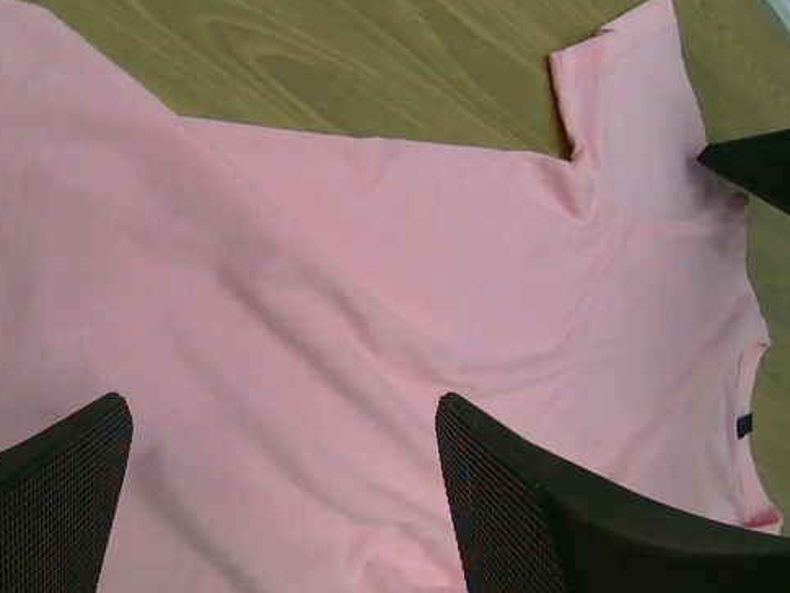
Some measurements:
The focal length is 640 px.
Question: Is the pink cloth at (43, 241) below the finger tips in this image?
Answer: no

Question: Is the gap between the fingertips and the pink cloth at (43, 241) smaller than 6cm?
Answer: no

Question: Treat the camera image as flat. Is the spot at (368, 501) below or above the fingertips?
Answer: below

